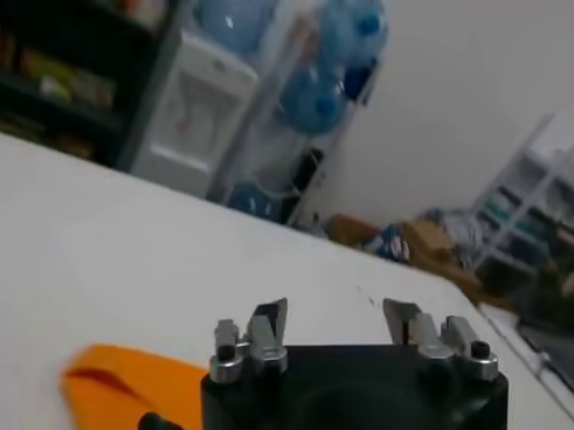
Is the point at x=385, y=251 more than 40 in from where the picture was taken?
yes
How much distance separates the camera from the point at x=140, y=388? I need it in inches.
11.3 in
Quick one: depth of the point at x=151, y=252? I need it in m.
0.436 m
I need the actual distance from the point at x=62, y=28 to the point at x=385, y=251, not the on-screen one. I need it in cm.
176.3 cm
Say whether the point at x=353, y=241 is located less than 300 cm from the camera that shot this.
yes
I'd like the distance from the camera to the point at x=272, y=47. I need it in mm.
1712 mm
